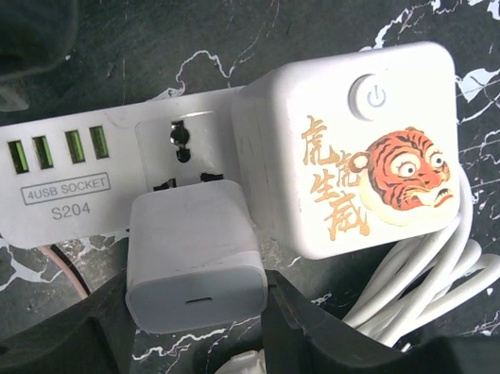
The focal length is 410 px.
If a waterline drawn on the image rose steadily from its bottom edge, which of the white charger plug near x=196, y=280 or the power strip near x=68, y=167 would it reach first?
The white charger plug.
If the box drawn around the white charger plug near x=196, y=280 is expanded until it covers the power strip near x=68, y=167 too, which vertical edge of the box stays where it was, the left or right one?
Right.
To centre the power strip near x=68, y=167 by extending the frame, which side should I extend, left or right?
Left.
